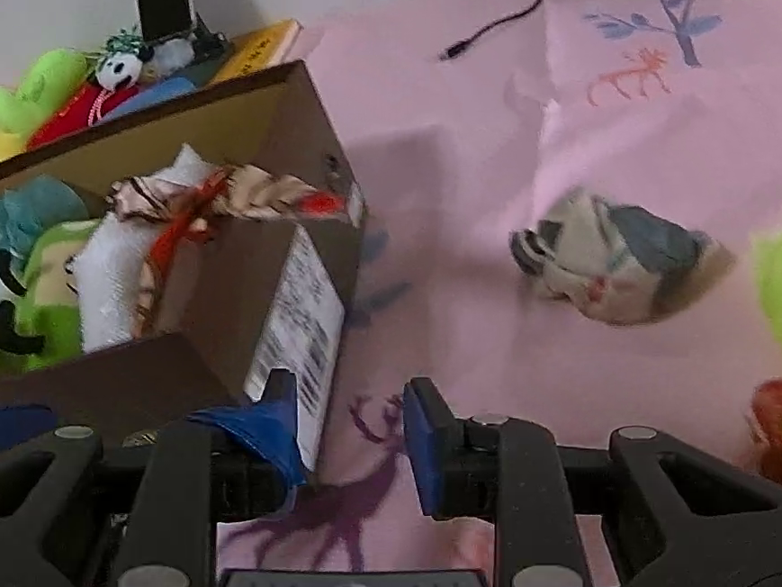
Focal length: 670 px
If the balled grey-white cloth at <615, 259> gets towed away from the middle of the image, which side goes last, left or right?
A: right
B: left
B
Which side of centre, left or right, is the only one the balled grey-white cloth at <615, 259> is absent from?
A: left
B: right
A
